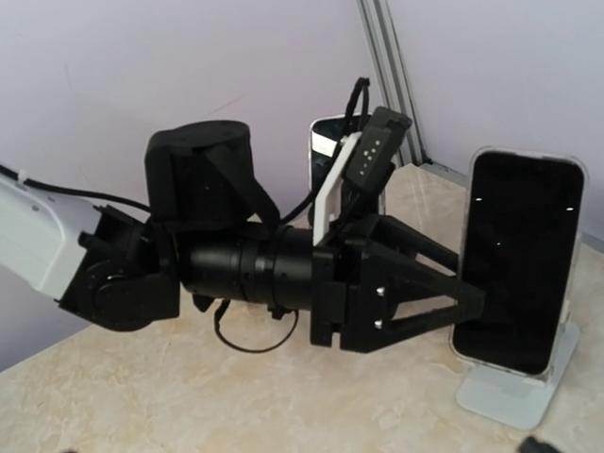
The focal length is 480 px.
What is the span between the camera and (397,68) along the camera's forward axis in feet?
2.21

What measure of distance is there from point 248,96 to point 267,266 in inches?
14.89

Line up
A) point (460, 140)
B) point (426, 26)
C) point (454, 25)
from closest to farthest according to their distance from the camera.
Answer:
point (454, 25), point (426, 26), point (460, 140)

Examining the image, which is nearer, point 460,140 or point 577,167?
point 577,167

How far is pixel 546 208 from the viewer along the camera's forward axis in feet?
0.92

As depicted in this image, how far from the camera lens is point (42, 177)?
1.837 feet

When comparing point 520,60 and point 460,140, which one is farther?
point 460,140

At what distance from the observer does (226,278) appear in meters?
0.32

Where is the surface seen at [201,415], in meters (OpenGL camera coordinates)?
(-0.088, -0.173, -0.419)

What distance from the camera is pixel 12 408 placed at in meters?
0.50

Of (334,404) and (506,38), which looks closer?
(334,404)

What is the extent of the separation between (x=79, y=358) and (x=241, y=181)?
393 mm

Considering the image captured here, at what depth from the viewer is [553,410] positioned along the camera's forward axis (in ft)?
1.03

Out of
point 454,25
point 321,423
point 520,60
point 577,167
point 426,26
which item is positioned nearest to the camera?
point 577,167

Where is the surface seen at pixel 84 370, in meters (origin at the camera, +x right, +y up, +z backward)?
(-0.251, -0.169, -0.528)

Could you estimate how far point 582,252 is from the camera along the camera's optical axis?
0.43 metres

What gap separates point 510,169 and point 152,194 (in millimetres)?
231

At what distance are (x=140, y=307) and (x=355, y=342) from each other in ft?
0.47

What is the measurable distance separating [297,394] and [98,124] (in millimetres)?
401

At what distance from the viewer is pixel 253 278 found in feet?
1.04

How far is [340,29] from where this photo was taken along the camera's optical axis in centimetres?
64.6

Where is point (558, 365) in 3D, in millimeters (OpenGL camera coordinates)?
(204, -109, -341)

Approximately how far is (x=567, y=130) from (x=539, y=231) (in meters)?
0.23
